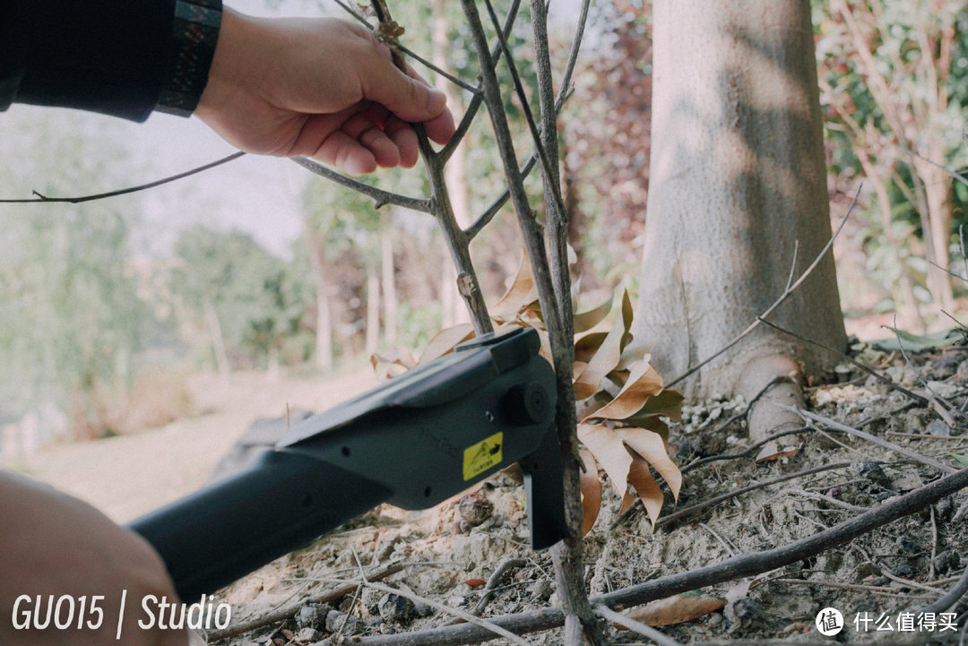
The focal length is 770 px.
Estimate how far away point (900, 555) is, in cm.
61.0
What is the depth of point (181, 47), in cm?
57.4
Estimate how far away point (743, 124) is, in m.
0.963
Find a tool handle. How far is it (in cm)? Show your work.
Location: (254, 519)
Endpoints: (159, 553), (370, 479)
Size in pixels = sqrt((370 - 159)^2 + (553 - 479)^2) = 224 px
True size: about 13.3 cm
Distance from the camera = focal length * true size / size in pixels = 770 * 13.3 / 224 = 45.7 cm
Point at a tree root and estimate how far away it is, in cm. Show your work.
Location: (772, 400)
Endpoints: (771, 354), (772, 458)
Size in pixels = sqrt((772 - 771)^2 + (458 - 354)^2) = 104 px
True size: about 11.8 cm
Distance from the camera = focal length * true size / size in pixels = 770 * 11.8 / 104 = 87.4 cm
